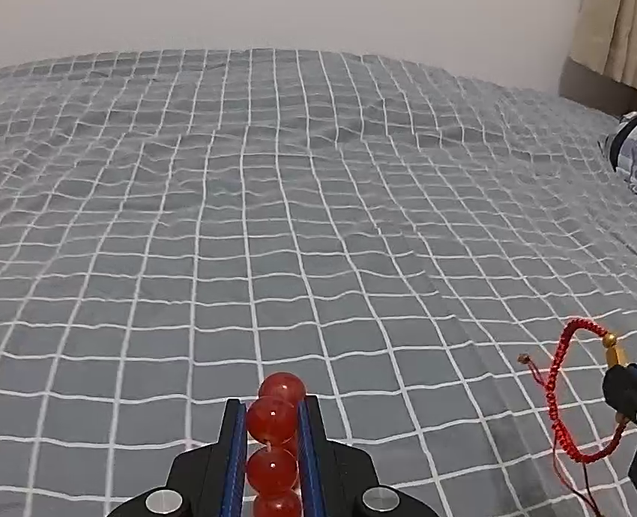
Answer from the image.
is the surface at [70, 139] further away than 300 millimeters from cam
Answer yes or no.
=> yes
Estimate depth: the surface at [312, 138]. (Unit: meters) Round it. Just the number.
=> 0.72
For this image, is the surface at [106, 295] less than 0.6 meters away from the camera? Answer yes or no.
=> yes
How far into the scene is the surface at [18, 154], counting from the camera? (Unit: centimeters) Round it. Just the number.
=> 60
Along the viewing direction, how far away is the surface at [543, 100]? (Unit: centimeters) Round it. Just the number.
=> 102
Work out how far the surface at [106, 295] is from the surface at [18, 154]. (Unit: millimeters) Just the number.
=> 429
